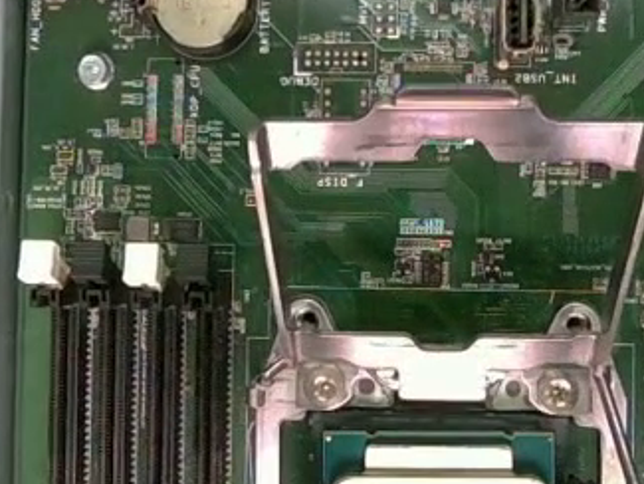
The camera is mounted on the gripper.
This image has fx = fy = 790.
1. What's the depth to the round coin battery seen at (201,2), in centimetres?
Roughly 16.1 centimetres
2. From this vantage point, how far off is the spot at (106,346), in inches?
Roughly 6.6 inches
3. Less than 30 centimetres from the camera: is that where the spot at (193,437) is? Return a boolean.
True
